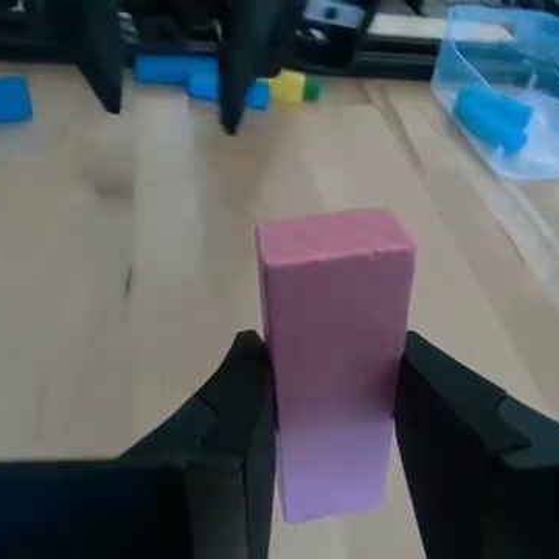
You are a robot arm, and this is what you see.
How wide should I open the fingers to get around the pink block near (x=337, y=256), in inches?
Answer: About 0.9 in.
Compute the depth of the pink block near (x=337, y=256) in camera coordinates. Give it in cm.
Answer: The pink block near (x=337, y=256) sits about 7.8 cm away.
